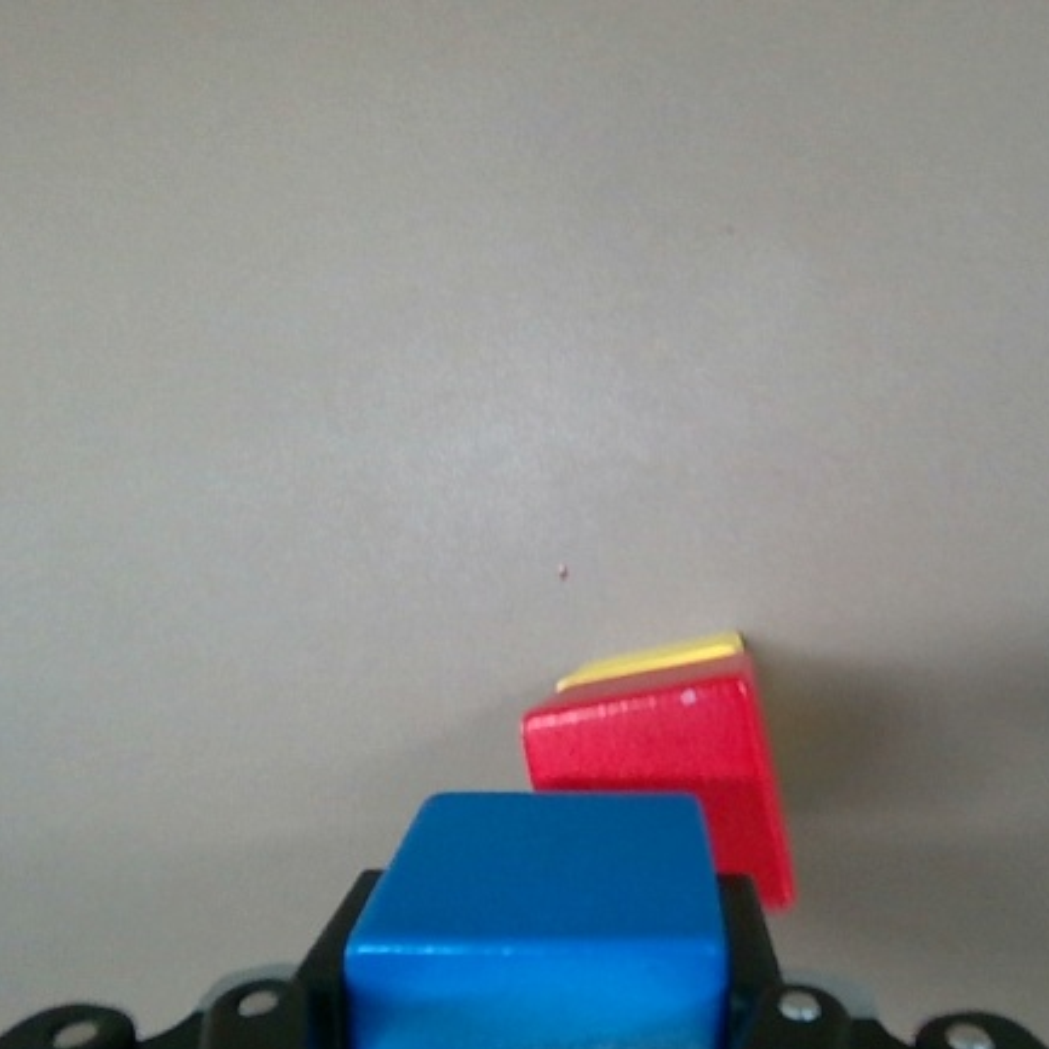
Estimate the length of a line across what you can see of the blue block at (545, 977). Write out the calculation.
Physical size ~ 5.0 cm
Opposite edges: (347, 977), (725, 977)
Apparent size = 725 - 347 = 378 px
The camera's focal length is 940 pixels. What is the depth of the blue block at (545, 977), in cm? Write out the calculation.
Depth = focal length * physical size / apparent size = 940 * 5.0 / 378 = 12.4 cm
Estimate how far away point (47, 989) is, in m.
0.32
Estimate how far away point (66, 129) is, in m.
0.31
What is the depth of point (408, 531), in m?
0.30
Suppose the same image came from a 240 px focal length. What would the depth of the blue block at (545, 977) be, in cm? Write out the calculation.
Depth = focal length * physical size / apparent size = 240 * 5.0 / 378 = 3.2 cm
